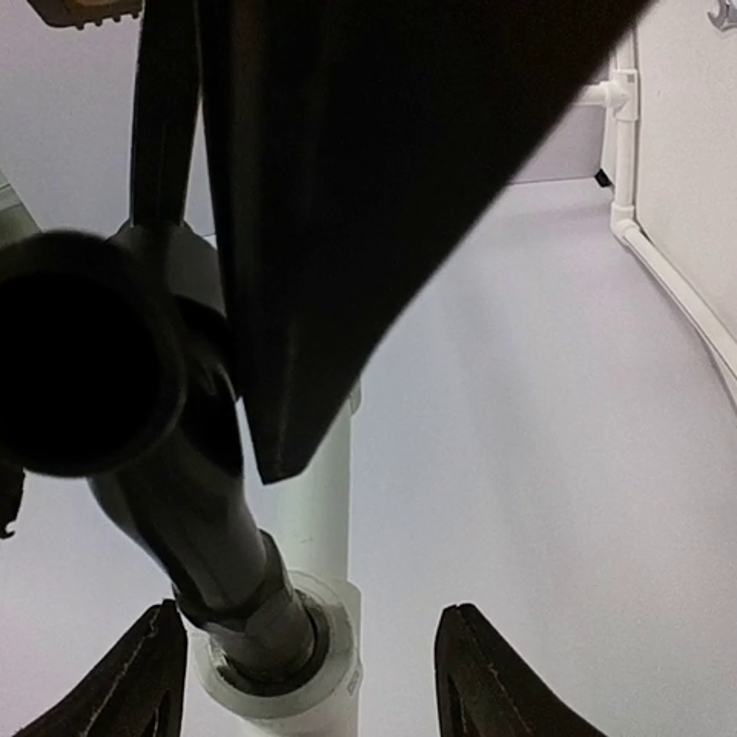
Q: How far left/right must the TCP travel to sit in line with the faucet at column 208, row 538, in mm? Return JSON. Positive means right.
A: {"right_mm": -13}
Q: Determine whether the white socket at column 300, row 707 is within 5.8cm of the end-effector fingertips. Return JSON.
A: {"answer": true}
